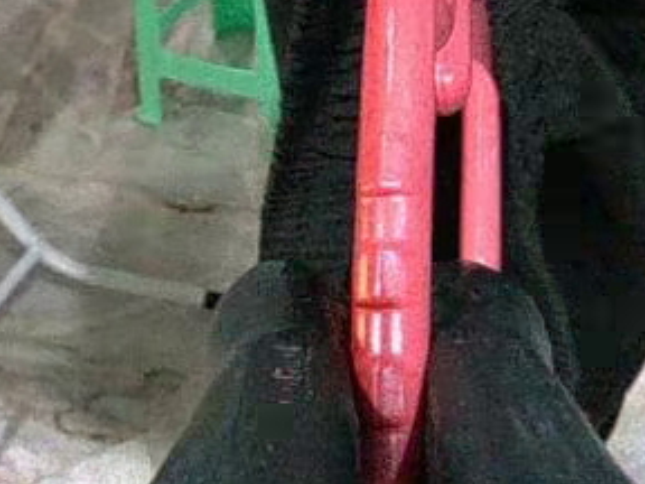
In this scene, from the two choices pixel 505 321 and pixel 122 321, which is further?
pixel 122 321

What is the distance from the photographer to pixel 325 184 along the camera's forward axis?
11.0 cm

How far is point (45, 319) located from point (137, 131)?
405 millimetres

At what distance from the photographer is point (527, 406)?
67 mm

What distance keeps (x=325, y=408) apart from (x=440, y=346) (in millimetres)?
14

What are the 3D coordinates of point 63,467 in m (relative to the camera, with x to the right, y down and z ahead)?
(-0.289, 0.253, 1.001)

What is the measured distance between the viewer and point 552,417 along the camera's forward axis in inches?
2.62

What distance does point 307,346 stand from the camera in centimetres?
7.2

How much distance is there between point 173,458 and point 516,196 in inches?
2.56

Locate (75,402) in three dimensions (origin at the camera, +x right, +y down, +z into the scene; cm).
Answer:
(-29.4, 19.2, 106.4)

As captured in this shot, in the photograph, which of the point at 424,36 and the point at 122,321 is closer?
the point at 424,36

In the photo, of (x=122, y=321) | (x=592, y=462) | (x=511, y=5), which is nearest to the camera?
(x=592, y=462)

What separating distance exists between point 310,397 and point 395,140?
2.4 cm

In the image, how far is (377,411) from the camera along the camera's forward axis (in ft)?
0.241

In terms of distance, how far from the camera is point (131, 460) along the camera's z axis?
1005mm

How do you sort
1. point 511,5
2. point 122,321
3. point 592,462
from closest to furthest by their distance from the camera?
point 592,462, point 511,5, point 122,321

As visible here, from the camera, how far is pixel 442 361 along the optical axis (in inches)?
2.90

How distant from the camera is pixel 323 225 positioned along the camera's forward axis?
109 millimetres

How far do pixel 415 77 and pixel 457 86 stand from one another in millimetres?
21

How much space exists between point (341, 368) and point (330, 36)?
0.048m

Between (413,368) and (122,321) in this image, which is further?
(122,321)

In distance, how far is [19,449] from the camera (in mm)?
1020

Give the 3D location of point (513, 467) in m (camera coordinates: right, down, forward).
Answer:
(0.013, 0.016, 0.063)
